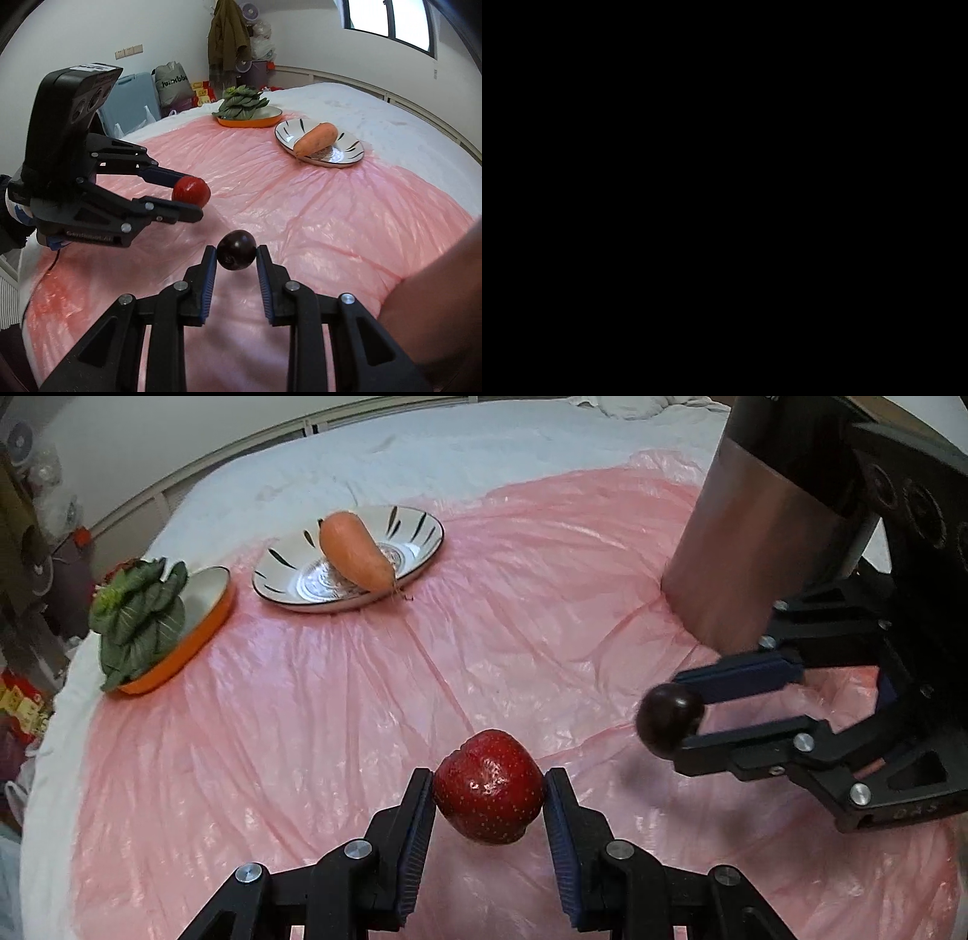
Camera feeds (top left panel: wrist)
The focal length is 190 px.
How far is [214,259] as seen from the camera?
0.107m

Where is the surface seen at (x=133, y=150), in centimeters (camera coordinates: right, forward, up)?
(-10.7, 16.6, 5.4)

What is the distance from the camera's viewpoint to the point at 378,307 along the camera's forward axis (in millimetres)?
125

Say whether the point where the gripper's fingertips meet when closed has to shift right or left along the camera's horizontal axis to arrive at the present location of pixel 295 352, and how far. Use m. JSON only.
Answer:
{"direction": "right", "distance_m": 0.018}

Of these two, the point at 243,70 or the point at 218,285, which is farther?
the point at 243,70

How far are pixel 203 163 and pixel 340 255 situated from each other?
0.228 m

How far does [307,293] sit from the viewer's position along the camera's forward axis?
70 millimetres

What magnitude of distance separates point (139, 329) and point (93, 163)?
13.6 centimetres

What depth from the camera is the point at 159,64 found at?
1158 millimetres

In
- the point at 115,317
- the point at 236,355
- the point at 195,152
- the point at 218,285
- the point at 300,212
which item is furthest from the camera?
the point at 195,152

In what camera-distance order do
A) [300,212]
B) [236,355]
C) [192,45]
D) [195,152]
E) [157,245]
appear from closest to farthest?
[236,355]
[157,245]
[300,212]
[195,152]
[192,45]

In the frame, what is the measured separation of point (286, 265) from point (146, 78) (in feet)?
5.046

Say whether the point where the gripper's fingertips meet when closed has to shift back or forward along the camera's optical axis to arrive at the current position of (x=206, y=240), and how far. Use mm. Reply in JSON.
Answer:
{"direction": "forward", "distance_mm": 58}

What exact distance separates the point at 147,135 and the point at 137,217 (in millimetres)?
382

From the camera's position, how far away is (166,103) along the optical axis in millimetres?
1278

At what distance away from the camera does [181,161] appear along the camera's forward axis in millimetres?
290

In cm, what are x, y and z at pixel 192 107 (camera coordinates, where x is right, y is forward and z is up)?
(-40.0, 152.6, 87.9)

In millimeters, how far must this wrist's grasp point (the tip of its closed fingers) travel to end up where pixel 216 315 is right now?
59

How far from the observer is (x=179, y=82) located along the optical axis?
121.6cm

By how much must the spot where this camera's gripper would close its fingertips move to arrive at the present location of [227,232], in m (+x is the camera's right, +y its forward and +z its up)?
(-0.011, 0.064, 0.006)

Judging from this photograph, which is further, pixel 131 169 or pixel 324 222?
pixel 324 222

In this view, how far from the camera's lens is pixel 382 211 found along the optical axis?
0.635 feet

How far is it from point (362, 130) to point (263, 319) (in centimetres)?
50.4

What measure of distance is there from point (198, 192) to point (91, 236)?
9.5cm

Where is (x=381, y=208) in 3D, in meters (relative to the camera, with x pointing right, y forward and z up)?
(0.198, 0.197, -0.008)

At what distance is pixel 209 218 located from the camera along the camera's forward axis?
208mm

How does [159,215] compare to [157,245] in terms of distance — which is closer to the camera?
[159,215]
